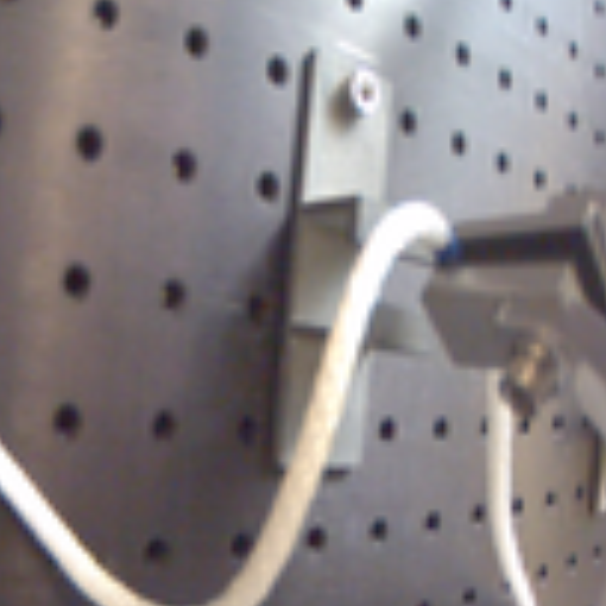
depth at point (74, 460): 5.4 inches
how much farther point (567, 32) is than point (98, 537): 4.1 inches
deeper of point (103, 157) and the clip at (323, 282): The clip at (323, 282)
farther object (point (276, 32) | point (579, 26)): Point (579, 26)
